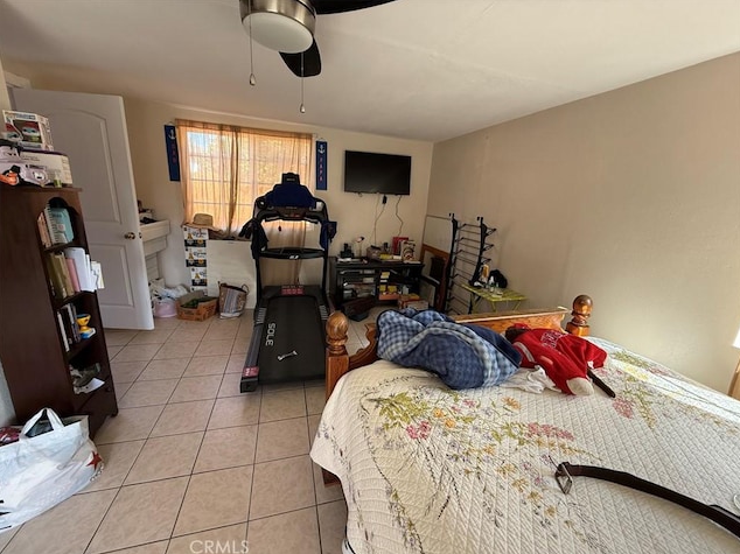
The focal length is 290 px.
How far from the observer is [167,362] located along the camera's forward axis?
8.05 feet

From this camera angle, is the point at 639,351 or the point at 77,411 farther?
the point at 639,351

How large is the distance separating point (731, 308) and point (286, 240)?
386 centimetres

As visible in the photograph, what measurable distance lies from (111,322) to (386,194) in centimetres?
341

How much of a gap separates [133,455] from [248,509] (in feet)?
2.53

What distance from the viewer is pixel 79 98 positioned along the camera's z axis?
2.30 metres

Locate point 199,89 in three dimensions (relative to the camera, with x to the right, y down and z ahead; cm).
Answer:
(-149, -163, 256)

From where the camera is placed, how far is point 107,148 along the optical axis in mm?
2416

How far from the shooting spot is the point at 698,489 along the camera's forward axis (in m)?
0.85

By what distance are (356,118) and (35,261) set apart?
281cm

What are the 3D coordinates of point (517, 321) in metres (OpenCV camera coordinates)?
(0.88, 0.26, 1.74)

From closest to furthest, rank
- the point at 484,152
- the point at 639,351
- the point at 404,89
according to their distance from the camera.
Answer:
the point at 639,351 → the point at 404,89 → the point at 484,152

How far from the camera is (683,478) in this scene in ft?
2.89

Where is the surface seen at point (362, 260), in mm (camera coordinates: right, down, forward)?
(-98, -216, 3856)

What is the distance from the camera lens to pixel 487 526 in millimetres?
710

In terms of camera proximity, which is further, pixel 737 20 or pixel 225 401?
pixel 225 401

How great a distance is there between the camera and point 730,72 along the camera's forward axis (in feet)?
4.84

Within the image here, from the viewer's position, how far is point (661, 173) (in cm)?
173

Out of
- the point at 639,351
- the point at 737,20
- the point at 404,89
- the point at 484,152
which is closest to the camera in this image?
the point at 737,20

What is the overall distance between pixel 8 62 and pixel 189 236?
1.77m

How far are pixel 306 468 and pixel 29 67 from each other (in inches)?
140

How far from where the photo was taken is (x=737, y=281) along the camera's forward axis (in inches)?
57.5

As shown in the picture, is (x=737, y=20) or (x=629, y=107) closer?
(x=737, y=20)
